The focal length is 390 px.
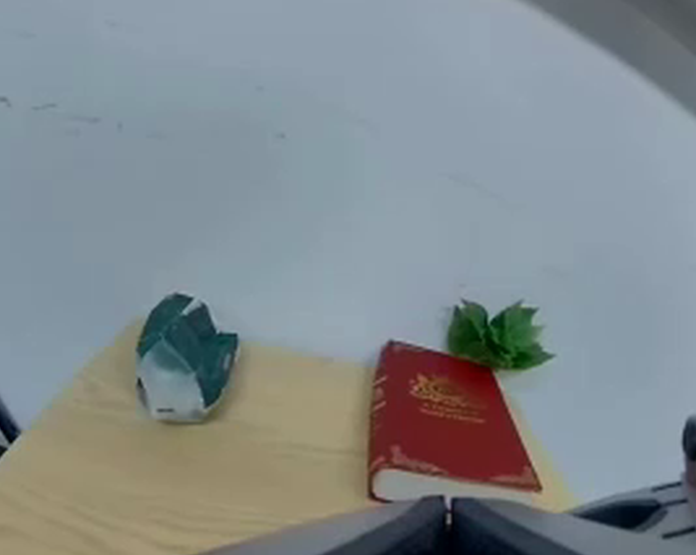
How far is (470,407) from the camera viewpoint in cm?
47.4

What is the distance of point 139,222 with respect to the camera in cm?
55.5

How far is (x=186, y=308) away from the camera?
48.7 cm

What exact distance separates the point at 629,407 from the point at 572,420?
0.146 meters

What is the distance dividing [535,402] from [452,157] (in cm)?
47.0

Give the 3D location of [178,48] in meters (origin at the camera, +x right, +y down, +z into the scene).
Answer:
(-0.232, -0.297, 0.487)

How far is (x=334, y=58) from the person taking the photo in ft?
1.609

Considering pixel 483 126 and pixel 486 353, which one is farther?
pixel 486 353

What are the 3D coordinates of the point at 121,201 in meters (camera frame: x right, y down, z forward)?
(-0.322, -0.107, 0.546)

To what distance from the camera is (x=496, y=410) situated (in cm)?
47.5

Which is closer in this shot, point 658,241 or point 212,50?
point 212,50

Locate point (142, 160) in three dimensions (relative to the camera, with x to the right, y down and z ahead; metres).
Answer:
(-0.285, -0.159, 0.529)

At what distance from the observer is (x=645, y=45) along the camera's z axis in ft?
1.496

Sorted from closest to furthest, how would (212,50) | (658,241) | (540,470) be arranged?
(540,470) → (212,50) → (658,241)

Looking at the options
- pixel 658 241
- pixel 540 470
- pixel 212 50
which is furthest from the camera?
pixel 658 241

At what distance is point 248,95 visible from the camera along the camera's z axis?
0.506m

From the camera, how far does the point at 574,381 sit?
63.8cm

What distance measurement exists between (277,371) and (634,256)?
0.613m

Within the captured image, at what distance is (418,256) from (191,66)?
404 millimetres

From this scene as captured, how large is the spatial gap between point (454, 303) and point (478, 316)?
1.68 inches

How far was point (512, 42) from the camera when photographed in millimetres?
473

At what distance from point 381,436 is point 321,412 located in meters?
0.111

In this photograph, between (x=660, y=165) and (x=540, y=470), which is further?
(x=660, y=165)
